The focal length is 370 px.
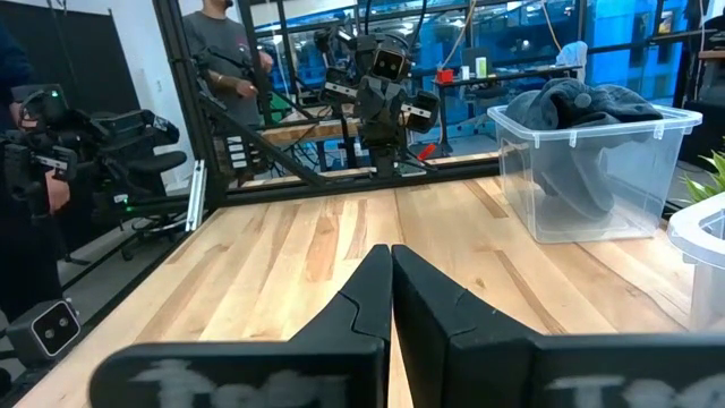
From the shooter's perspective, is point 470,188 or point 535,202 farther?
point 470,188

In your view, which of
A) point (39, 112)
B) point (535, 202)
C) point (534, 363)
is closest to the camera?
point (534, 363)

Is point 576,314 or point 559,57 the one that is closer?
point 576,314

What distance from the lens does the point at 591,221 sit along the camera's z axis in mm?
455

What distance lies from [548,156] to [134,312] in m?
0.523

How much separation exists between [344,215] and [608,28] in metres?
4.867

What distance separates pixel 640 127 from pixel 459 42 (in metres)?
4.611

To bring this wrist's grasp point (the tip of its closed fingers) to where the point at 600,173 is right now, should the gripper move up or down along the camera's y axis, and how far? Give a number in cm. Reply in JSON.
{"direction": "up", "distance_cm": 5.2}

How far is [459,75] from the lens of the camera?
4487 mm

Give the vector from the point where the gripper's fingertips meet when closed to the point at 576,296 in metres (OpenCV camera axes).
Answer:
(0.212, 0.077, 0.265)

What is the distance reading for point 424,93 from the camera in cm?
58.9

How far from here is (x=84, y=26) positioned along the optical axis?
2.748 metres

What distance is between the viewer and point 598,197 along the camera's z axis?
1.433 feet

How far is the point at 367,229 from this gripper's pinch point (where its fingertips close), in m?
0.486

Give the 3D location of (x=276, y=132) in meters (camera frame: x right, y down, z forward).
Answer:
(-0.399, -0.346, 1.798)

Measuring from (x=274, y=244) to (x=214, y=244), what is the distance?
0.110m

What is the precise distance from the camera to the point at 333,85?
0.563 metres

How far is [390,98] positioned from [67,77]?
2977 millimetres

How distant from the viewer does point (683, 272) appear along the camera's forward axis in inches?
15.22

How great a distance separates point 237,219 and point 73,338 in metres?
0.350

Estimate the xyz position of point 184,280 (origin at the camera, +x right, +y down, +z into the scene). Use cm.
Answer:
(-24.0, 10.6, 50.4)

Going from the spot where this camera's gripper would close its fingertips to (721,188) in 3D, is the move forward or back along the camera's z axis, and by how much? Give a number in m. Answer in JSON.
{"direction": "forward", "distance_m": 0.200}

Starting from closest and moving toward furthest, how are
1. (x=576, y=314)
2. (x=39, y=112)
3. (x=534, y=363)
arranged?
(x=534, y=363) < (x=576, y=314) < (x=39, y=112)

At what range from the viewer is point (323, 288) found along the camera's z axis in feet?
1.470

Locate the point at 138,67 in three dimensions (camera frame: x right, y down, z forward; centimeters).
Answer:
(-188.0, -115.9, 312.5)

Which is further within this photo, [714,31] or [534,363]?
[714,31]

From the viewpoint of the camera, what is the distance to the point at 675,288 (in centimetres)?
36.6
